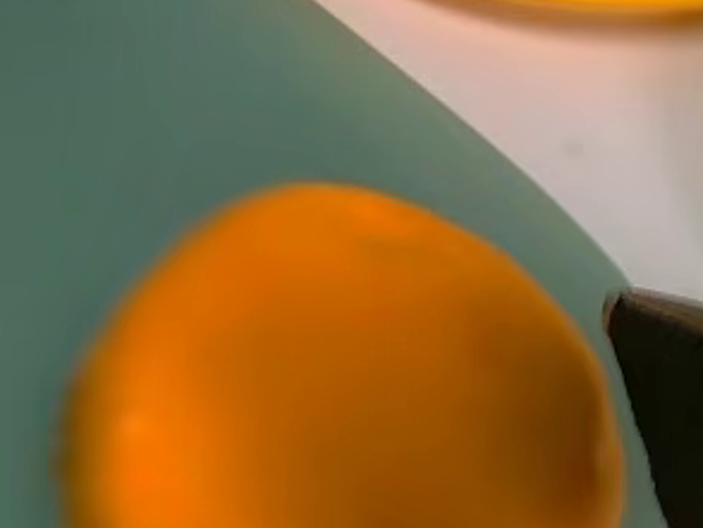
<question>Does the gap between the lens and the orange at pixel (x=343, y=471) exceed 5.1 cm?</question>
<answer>yes</answer>
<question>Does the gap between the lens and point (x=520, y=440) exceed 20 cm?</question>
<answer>no</answer>
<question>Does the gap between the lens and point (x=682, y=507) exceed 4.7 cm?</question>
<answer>yes</answer>
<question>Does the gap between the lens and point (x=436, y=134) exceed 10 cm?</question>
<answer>yes</answer>
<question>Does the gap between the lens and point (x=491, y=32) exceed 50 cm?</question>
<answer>no</answer>
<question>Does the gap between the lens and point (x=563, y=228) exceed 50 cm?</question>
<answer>no</answer>
